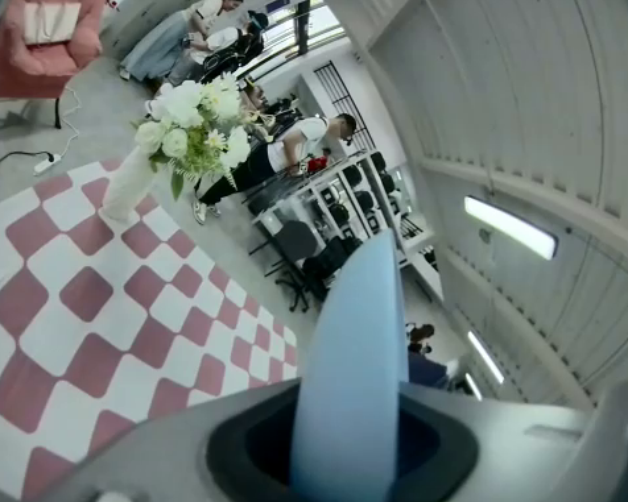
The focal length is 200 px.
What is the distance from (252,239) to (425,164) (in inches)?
110.61

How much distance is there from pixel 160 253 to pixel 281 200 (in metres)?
2.339

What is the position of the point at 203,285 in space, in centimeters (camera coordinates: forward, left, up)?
(47.3, 28.2, -8.1)

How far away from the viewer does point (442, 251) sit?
3487mm

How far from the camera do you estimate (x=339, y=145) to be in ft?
15.434

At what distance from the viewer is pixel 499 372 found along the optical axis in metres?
2.490

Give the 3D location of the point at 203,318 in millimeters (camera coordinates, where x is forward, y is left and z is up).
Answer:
(416, 258, -149)

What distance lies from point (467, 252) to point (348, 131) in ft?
9.595

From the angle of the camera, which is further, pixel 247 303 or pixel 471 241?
pixel 471 241

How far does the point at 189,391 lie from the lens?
0.921 feet

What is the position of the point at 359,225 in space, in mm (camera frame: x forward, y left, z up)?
(3027, -695, 395)

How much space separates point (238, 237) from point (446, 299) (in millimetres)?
4246

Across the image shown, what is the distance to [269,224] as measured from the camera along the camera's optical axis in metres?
2.686

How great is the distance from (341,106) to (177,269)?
629.2 cm

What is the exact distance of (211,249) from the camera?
1.744m

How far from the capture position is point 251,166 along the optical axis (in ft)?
5.265

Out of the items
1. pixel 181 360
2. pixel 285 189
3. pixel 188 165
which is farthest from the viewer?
pixel 285 189

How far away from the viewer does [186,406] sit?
10.16 inches

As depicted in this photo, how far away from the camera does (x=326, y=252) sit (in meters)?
2.605

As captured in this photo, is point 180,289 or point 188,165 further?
point 180,289

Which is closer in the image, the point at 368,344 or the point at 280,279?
the point at 368,344

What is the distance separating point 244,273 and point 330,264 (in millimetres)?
1145

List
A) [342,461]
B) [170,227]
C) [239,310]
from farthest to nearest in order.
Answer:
[239,310], [170,227], [342,461]
